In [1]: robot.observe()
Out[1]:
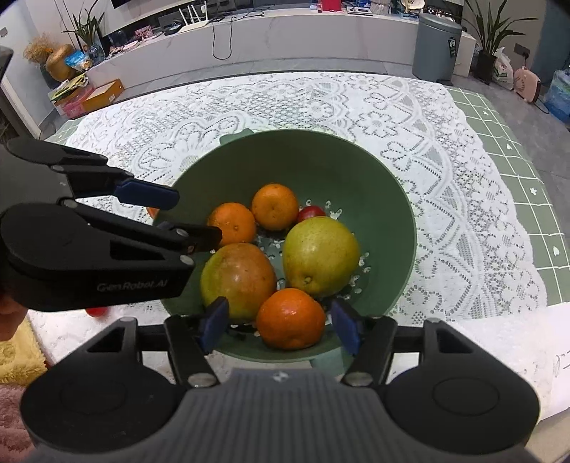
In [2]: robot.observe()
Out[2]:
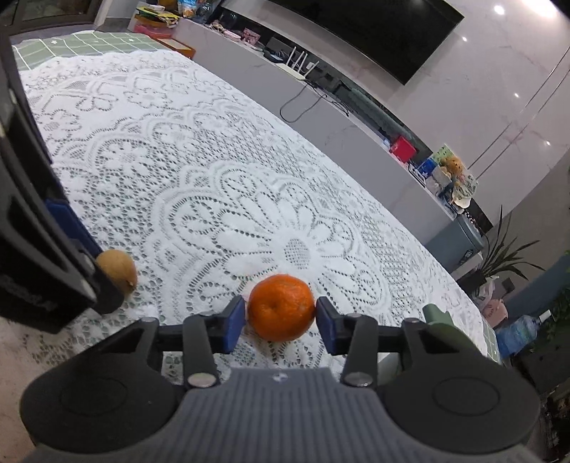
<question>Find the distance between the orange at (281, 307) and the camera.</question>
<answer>5.4 inches</answer>
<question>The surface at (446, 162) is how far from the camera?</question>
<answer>57.8 inches</answer>
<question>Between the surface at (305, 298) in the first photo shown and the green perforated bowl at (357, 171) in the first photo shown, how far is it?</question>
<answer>4.7 inches</answer>
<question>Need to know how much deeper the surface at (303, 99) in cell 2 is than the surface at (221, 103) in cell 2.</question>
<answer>42.3 inches</answer>
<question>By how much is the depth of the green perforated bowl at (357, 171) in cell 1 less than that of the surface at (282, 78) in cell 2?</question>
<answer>47.0 inches</answer>
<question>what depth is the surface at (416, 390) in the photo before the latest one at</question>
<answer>1.8 inches</answer>
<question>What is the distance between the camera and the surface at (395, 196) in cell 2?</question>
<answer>60.0 inches</answer>
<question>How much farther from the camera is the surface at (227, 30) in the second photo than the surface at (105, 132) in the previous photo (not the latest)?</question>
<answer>39.4 inches</answer>
